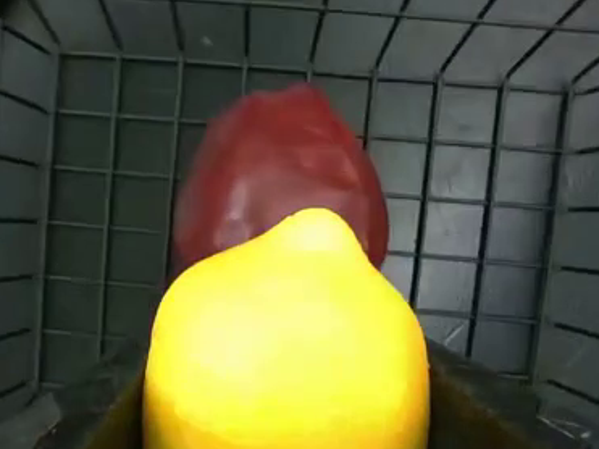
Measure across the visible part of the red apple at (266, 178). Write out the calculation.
True size ≈ 6.5 cm
Opposite edges: (186, 182), (376, 174)
Size in the image = √((376 − 186)² + (182 − 174)²) = 190 px
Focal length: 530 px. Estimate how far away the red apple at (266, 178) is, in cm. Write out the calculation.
Depth = focal length × true size ÷ size in the image = 530 × 6.5 ÷ 190 = 18.1 cm
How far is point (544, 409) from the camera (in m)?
0.072
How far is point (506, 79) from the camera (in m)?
0.229
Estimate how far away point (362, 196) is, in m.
0.171
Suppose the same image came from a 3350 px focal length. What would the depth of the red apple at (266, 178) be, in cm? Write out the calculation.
Depth = focal length × true size ÷ size in the image = 3350 × 6.5 ÷ 190 = 114.6 cm
